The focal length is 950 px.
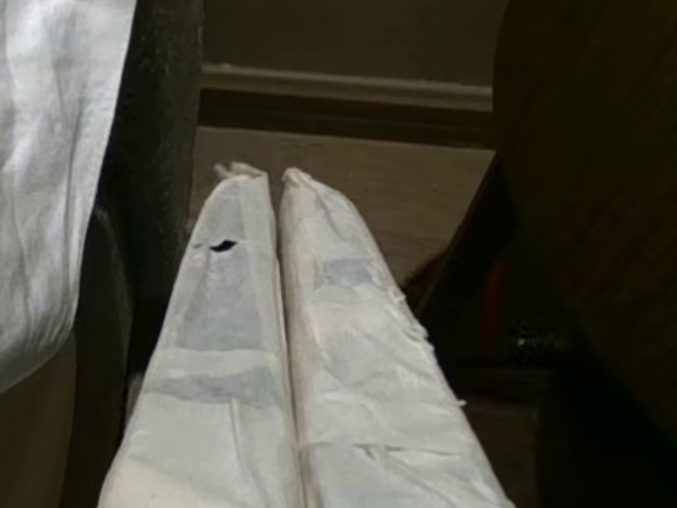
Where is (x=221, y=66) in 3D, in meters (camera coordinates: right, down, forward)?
(-0.108, -0.173, 0.869)

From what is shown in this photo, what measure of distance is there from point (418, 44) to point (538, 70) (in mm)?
501

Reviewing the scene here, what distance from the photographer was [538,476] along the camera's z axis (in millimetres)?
794

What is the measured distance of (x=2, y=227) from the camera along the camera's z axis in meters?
0.212

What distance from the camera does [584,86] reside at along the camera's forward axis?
322 mm

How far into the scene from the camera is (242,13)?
0.809m

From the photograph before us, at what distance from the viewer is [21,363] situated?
0.221 m

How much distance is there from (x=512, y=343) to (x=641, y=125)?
53.5 centimetres

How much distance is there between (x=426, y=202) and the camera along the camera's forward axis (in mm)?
917

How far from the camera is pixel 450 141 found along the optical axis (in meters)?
0.958

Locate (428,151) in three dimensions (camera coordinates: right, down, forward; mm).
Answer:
(85, -99, 945)

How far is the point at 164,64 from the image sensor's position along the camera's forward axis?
469 mm

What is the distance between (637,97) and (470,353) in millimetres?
528

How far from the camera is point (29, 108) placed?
225 millimetres

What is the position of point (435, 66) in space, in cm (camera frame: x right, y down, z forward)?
(8.5, -16.9, 87.8)
